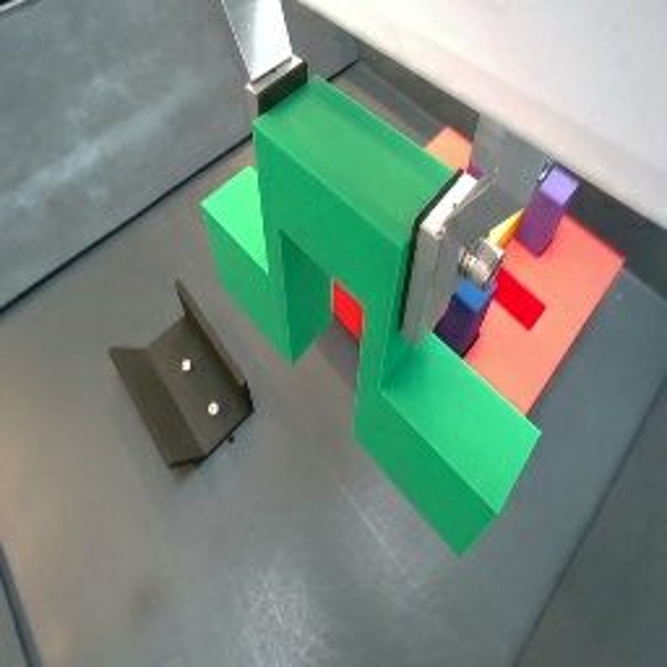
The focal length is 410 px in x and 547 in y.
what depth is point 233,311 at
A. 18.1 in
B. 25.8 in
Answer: A. 18.1 in
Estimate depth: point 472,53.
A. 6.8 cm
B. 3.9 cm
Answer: A. 6.8 cm
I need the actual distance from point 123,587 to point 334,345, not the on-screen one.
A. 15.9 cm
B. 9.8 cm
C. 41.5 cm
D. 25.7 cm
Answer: D. 25.7 cm
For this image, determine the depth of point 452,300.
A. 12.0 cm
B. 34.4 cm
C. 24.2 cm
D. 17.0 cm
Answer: B. 34.4 cm
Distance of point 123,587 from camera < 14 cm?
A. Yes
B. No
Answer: B. No
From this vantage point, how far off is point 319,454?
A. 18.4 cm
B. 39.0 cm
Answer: B. 39.0 cm
